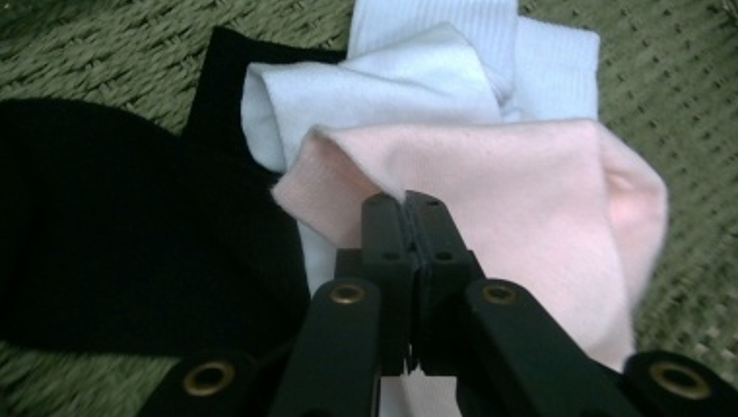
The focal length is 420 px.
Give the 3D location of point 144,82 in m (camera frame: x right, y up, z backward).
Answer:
(-0.084, 0.047, -0.155)

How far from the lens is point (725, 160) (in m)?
0.223

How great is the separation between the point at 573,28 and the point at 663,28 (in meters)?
0.057

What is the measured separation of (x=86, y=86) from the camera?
0.149m

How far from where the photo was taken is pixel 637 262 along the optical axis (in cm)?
14.1

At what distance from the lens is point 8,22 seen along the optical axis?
14.5cm

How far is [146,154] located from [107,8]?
70mm

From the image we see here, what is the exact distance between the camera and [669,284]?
0.668ft

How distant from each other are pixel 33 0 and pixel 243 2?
7.3cm

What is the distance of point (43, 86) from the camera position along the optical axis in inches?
5.72

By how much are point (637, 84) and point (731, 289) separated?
0.345 feet

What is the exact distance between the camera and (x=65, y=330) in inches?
5.18

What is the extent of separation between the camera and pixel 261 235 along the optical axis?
0.134m

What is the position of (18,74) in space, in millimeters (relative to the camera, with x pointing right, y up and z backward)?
(-124, 47, -143)

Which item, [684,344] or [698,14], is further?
[698,14]

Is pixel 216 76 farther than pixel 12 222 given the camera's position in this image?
Yes

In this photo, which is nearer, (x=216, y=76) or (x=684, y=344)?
(x=216, y=76)

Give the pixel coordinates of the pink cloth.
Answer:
[521, 200]
